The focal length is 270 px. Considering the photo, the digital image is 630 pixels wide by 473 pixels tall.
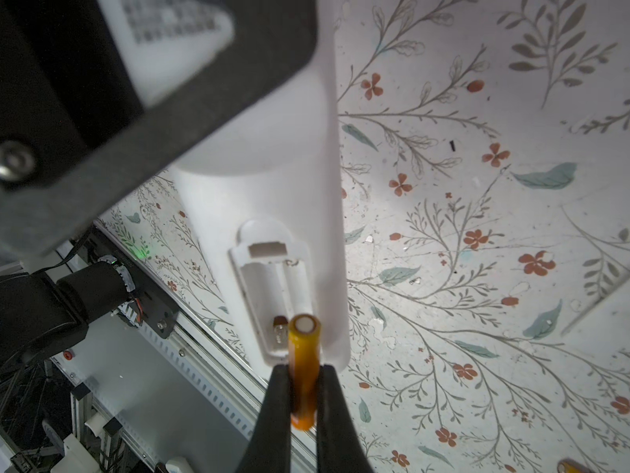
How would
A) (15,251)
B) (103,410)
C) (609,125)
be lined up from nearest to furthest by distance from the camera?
(15,251) → (609,125) → (103,410)

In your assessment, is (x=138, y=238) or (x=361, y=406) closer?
(x=361, y=406)

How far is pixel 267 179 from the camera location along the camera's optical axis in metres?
0.067

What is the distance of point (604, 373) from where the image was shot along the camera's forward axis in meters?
0.176

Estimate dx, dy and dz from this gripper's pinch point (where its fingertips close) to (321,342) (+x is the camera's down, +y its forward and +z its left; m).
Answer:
(-0.008, 0.013, -0.007)

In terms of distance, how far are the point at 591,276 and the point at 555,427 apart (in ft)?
0.378

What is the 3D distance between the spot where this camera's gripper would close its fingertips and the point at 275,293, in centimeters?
3.1

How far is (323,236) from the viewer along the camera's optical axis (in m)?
0.080

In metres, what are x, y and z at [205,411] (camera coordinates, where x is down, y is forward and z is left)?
(0.252, 0.406, 0.170)

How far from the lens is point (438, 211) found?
180mm

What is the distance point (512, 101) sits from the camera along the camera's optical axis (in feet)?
0.480

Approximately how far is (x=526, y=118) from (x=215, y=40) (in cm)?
16.7

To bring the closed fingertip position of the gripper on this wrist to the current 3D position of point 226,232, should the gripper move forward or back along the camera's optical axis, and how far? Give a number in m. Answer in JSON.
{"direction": "back", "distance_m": 0.018}

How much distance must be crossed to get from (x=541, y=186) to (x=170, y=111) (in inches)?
7.42

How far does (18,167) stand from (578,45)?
215 mm

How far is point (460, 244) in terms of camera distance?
18.2 centimetres

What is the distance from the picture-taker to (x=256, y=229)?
0.252 feet

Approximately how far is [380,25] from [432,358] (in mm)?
228

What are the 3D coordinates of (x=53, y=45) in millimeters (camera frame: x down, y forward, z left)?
(-37, 52, 55)

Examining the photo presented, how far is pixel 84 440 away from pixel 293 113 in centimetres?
111.9

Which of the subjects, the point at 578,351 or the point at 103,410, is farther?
the point at 103,410

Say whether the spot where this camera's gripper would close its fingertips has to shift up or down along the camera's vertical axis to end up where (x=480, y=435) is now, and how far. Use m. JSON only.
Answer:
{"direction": "down", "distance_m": 0.106}

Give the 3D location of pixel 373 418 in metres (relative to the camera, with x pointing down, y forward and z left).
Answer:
(0.171, 0.271, -0.058)

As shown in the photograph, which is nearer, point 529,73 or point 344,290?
point 344,290

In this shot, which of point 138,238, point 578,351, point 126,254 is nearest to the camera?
point 578,351

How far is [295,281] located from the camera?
0.329 ft

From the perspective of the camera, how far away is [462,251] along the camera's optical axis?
0.601ft
